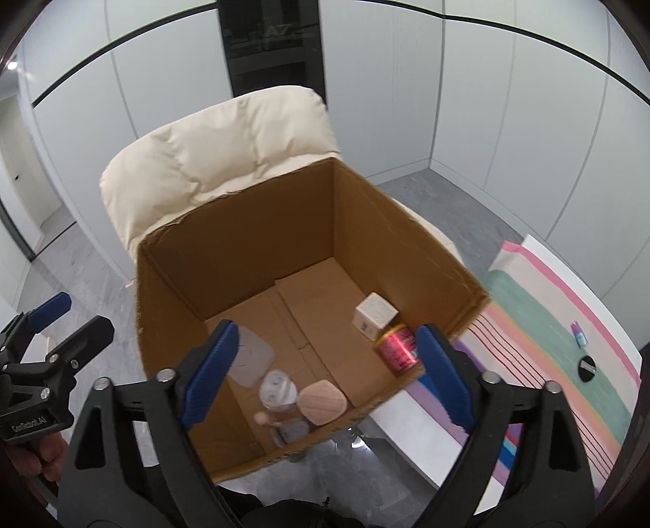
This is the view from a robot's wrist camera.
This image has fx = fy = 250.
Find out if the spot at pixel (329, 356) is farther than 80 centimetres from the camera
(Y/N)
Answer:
N
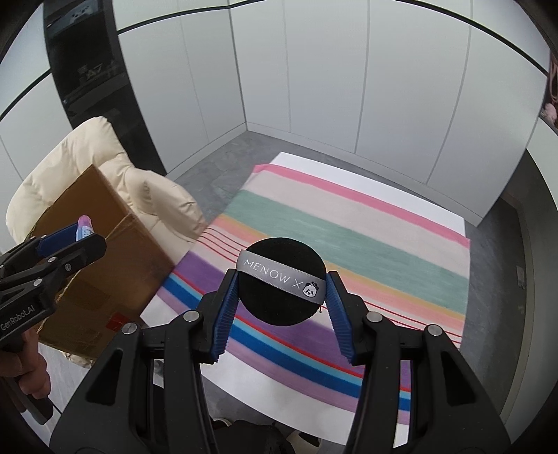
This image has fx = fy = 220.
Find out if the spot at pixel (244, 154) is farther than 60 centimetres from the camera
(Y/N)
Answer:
Y
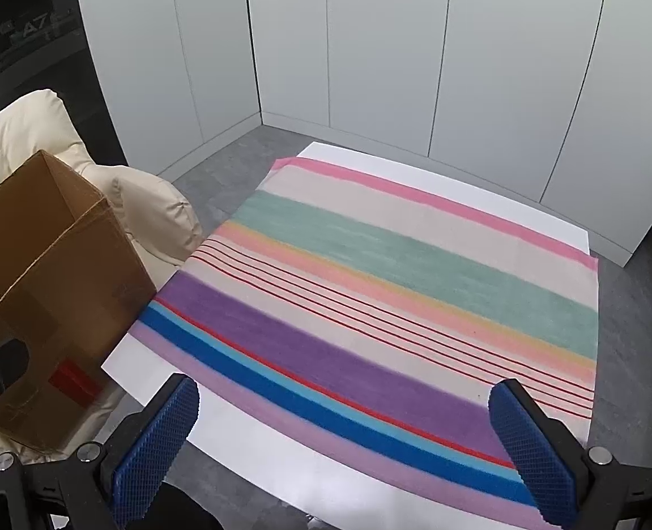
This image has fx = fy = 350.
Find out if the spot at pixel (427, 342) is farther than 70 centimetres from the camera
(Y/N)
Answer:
N
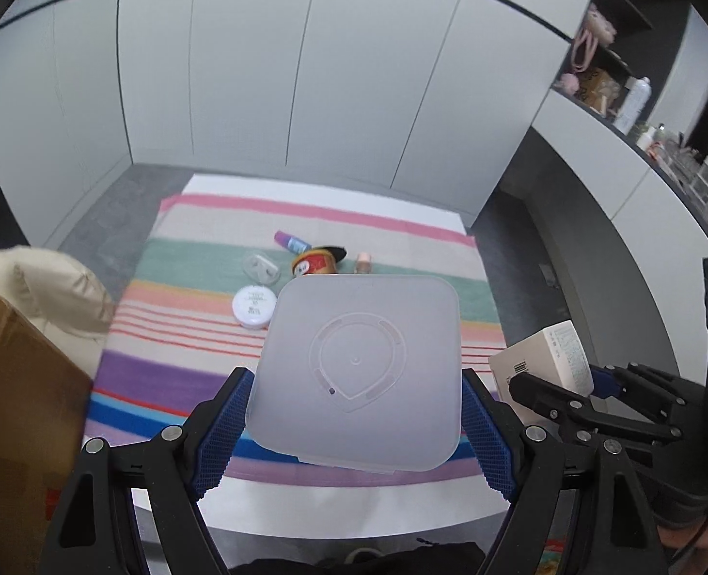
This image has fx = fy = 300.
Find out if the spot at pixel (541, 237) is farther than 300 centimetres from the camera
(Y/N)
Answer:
N
